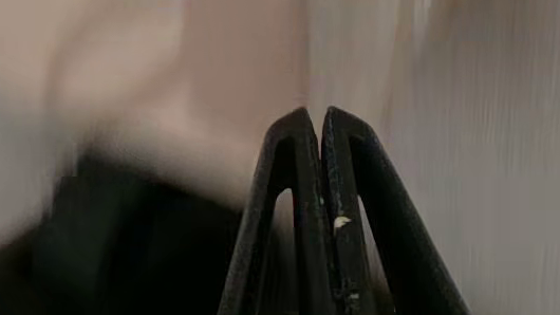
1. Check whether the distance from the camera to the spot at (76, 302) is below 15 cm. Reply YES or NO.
NO
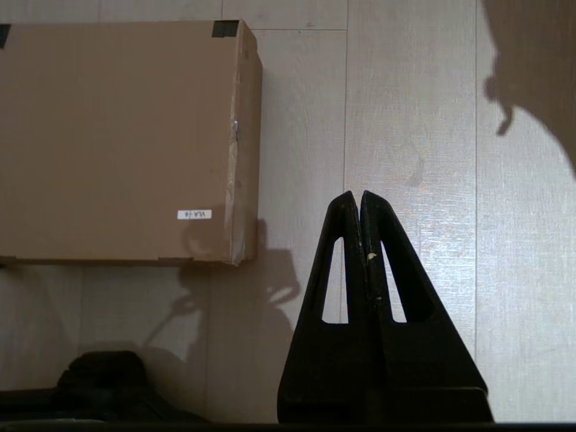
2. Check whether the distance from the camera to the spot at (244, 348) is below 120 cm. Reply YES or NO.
YES
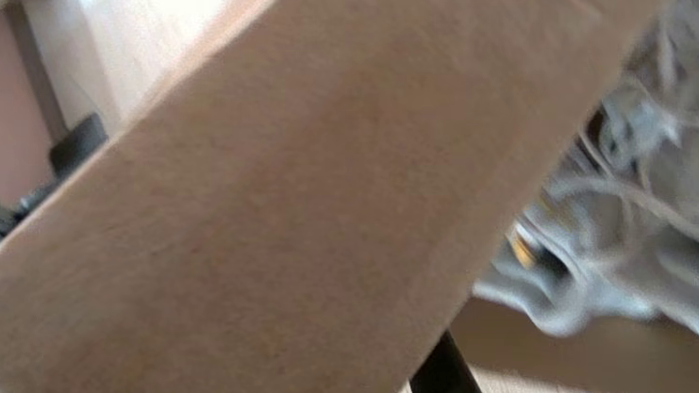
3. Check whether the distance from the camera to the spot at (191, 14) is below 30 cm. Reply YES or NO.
NO
